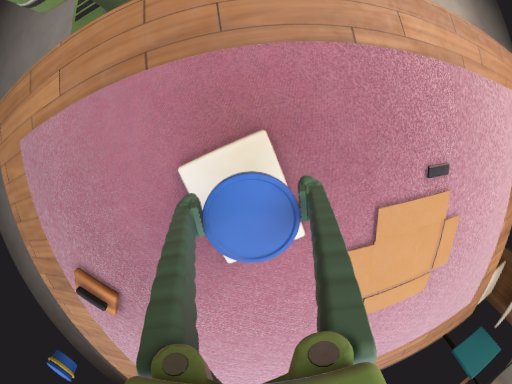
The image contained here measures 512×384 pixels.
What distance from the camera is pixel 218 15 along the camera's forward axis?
237mm

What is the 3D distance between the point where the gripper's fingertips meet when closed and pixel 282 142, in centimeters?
11.3

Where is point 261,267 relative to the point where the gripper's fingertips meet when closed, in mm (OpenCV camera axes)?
(17, 124, 123)

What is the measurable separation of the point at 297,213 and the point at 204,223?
0.094 meters

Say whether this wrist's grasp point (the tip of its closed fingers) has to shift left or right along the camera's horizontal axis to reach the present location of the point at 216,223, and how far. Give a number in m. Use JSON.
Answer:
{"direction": "left", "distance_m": 0.033}

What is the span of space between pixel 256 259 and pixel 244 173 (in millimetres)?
95

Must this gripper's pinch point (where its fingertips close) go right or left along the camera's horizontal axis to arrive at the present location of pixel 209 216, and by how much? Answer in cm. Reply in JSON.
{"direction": "left", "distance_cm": 4.0}

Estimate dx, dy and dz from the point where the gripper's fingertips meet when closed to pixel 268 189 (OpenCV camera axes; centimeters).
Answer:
(1.9, -1.4, -3.5)

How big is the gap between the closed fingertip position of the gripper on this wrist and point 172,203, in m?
0.152

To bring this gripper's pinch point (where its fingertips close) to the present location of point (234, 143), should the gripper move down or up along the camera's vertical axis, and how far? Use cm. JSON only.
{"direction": "up", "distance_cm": 7.8}

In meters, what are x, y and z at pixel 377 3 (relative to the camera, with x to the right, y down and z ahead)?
(0.225, -0.349, 0.225)

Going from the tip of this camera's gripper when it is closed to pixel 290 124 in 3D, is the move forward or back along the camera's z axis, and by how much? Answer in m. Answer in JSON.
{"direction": "forward", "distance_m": 0.054}

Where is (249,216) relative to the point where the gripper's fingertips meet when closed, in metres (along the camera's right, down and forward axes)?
(0.000, 0.013, -0.027)

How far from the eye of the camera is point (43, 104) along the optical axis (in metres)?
0.249

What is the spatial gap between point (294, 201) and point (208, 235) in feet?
0.309

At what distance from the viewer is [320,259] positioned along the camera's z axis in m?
0.097

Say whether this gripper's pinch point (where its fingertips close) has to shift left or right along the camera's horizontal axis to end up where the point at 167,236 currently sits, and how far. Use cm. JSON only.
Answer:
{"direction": "left", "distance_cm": 5.9}

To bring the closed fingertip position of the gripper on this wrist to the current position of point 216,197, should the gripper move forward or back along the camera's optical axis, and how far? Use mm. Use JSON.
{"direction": "back", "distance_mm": 34}

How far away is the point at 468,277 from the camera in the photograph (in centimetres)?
44.3

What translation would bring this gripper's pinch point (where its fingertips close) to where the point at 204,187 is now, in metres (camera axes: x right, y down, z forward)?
(-0.068, -0.018, 0.064)
